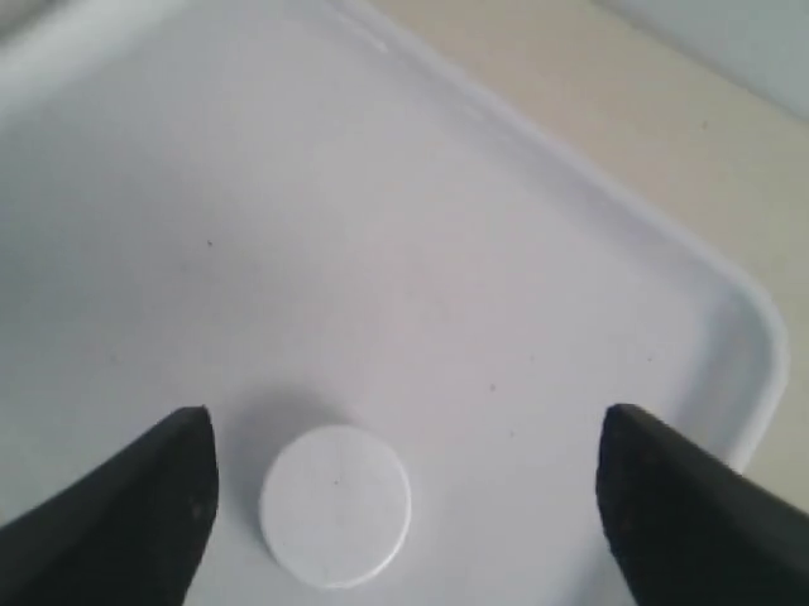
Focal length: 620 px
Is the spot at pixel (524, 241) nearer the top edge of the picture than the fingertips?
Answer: yes
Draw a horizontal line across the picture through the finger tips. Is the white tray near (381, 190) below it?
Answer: no
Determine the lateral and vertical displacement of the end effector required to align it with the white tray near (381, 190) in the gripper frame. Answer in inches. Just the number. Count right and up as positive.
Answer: [-0.3, 0.8]
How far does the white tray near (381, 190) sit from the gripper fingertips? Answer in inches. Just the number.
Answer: 5.4
